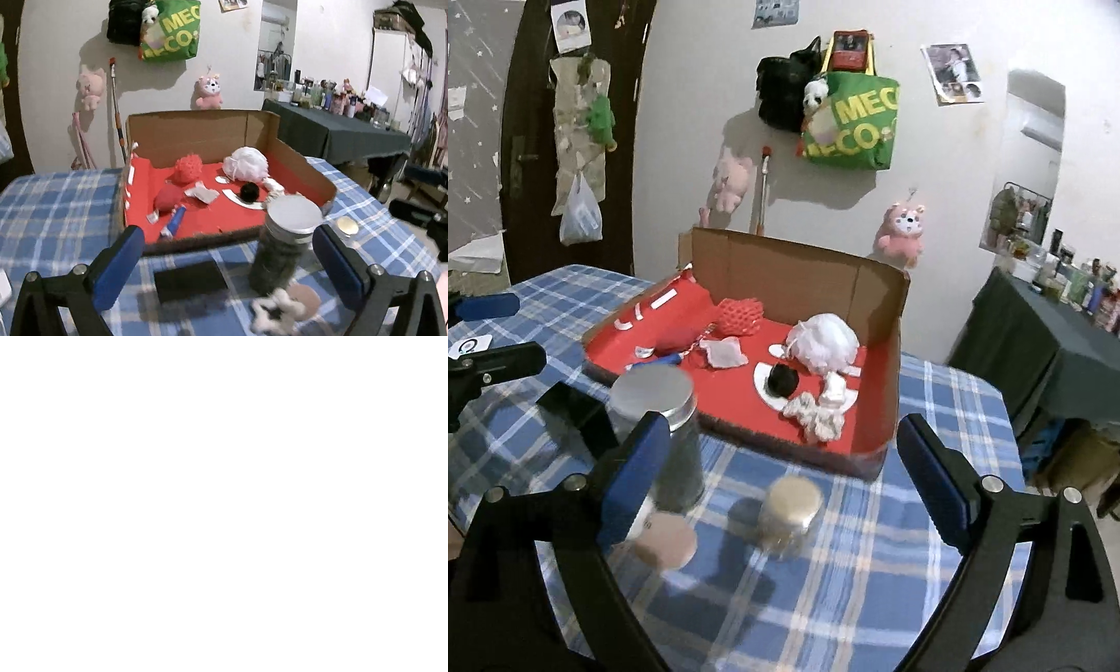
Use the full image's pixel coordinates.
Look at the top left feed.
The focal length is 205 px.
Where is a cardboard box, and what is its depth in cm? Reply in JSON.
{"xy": [304, 166], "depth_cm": 41.5}
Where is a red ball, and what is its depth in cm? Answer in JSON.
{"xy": [166, 198], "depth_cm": 33.5}
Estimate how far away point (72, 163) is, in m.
1.168
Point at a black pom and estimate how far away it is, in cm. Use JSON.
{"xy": [249, 191], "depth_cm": 38.0}
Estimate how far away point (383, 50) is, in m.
1.326
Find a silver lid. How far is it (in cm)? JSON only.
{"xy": [291, 220], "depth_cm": 17.8}
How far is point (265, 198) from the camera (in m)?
0.409
